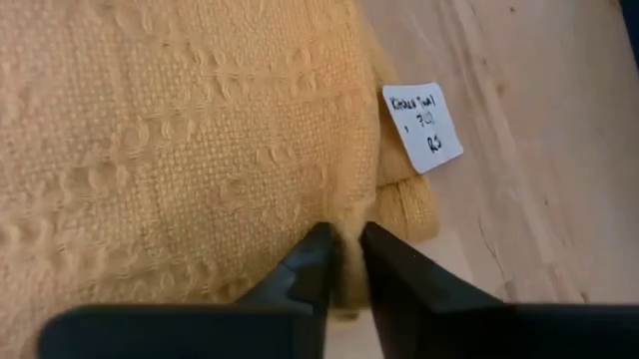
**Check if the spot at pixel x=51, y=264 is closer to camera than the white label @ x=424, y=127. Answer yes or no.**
yes

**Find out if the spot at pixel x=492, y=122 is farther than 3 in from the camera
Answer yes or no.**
yes

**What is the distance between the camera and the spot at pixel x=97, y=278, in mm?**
89 mm

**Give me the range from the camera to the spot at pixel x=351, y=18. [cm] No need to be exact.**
12 cm

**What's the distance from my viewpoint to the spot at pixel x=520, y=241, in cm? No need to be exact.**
15 cm

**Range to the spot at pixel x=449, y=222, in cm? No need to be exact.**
15 cm

